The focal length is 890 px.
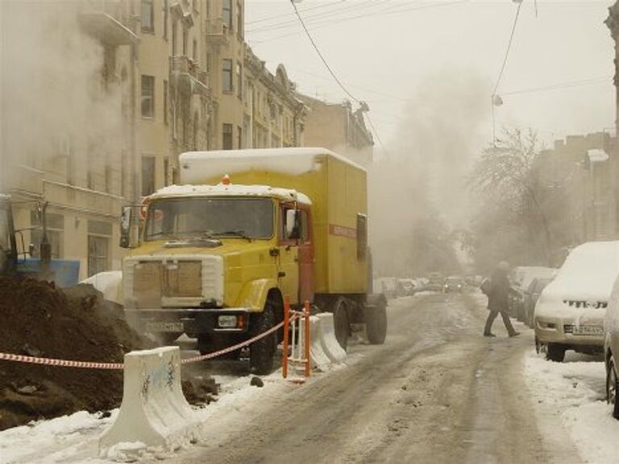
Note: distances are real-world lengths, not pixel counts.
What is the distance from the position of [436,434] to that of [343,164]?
8209mm

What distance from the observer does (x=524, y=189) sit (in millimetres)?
52875

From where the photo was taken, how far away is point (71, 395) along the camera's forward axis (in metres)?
9.06

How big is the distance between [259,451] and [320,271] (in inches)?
295

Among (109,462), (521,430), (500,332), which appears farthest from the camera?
(500,332)

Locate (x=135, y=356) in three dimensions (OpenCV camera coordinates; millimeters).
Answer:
(-1447, 1033, 7414)

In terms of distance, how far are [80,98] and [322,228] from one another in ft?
18.3

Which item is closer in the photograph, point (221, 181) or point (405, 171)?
point (221, 181)

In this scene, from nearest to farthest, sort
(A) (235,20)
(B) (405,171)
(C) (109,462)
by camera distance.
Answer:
(C) (109,462) → (B) (405,171) → (A) (235,20)

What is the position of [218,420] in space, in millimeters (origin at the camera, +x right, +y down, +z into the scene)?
(-894, 1863, 8812)

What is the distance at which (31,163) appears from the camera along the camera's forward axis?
19438 millimetres

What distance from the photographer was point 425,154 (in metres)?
38.7

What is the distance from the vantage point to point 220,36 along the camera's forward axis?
44250 millimetres

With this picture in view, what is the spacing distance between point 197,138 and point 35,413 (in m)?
33.1

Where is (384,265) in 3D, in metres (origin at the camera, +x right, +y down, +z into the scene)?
(6.07, 2.72, 72.75)

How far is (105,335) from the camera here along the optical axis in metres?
10.8

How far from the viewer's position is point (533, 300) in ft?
78.2

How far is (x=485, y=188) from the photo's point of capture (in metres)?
53.6

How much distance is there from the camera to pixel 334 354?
45.4 feet

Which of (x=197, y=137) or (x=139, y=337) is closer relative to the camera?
(x=139, y=337)

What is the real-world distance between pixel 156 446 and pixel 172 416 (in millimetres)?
539

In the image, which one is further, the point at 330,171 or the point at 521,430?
the point at 330,171

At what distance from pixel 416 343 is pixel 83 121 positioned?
26.7 feet
